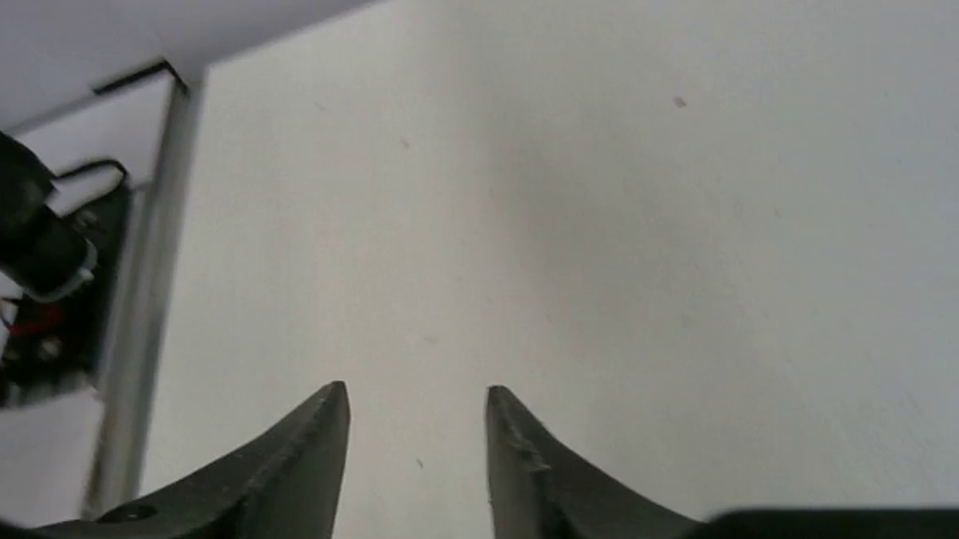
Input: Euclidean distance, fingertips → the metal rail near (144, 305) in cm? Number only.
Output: 42.8
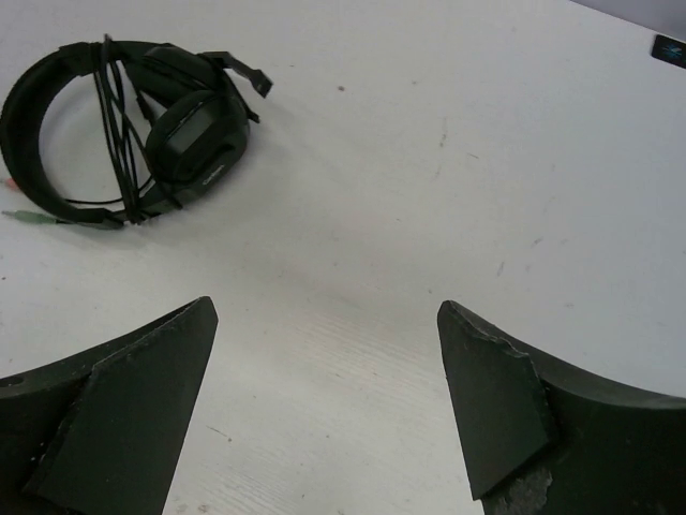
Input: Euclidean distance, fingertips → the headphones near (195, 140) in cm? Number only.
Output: 23.0
